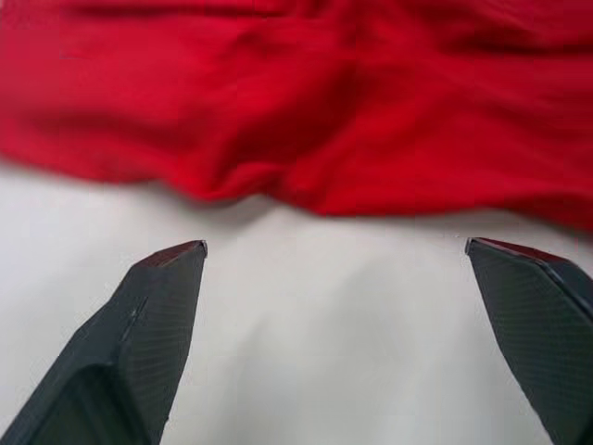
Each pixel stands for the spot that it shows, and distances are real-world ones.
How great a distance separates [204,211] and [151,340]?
0.10m

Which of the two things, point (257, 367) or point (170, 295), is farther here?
point (257, 367)

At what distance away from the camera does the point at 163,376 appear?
69 mm

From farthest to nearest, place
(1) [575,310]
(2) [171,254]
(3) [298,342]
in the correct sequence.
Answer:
(3) [298,342] > (2) [171,254] > (1) [575,310]

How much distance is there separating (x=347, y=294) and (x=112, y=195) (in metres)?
0.12

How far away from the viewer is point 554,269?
0.227 feet

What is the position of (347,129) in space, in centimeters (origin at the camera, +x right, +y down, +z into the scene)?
(2.3, -4.2, 16.7)

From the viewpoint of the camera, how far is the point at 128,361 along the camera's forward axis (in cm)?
5.8

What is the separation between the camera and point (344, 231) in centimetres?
14.8

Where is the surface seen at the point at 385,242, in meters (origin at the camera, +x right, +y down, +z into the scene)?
(0.034, 0.008, 0.141)

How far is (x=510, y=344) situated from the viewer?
0.268ft

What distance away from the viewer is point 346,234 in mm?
147

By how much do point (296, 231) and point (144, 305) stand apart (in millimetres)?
91

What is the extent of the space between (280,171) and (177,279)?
0.281 ft

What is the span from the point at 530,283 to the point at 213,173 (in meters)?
0.12

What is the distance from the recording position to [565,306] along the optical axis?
2.47 inches

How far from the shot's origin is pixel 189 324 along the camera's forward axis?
0.08 m

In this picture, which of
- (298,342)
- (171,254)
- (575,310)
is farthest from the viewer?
(298,342)

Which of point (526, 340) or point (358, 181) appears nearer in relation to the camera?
point (526, 340)

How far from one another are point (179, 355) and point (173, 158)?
101mm

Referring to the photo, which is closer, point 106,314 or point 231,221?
point 106,314

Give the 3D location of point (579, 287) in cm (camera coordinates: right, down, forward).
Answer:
(5.1, 1.2, 6.4)

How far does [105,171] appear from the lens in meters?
0.17
